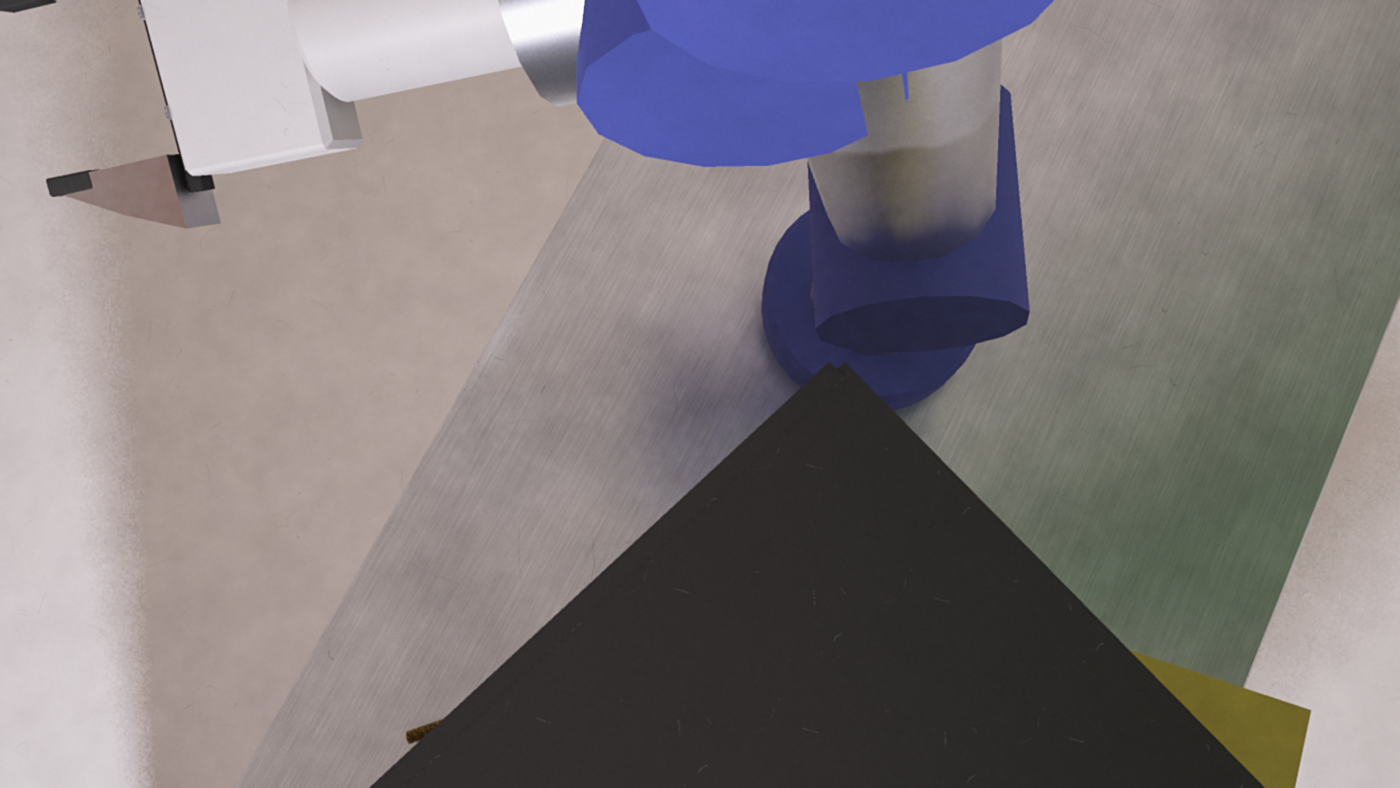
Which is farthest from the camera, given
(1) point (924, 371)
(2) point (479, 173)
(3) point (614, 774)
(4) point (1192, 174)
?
(2) point (479, 173)

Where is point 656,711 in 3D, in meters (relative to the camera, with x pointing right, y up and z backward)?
(-0.012, -0.088, -0.314)

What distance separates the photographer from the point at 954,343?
1.915 ft

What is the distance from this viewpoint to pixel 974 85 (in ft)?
1.20

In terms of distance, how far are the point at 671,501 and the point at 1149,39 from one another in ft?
1.45

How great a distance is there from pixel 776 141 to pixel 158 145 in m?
1.25

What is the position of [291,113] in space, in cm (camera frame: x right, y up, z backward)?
(-13.9, 9.6, -38.7)

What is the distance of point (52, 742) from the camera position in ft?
4.09

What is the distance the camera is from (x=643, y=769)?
1.019 ft

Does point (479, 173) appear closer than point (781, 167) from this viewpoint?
No

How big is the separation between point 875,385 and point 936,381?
0.120ft

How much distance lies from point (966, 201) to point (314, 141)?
9.85 inches

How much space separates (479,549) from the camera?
2.251 ft

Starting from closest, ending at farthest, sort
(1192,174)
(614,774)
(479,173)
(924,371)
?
(614,774) < (924,371) < (1192,174) < (479,173)

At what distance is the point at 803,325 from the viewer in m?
0.68

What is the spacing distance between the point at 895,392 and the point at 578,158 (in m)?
0.82

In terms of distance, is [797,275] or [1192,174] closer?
[797,275]

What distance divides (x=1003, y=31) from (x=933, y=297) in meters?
0.23

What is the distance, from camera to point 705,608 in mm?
320

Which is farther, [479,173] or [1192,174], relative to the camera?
[479,173]

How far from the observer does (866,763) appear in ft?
1.02

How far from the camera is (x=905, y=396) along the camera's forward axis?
672 mm

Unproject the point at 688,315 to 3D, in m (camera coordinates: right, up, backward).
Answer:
(-0.007, 0.050, -0.717)
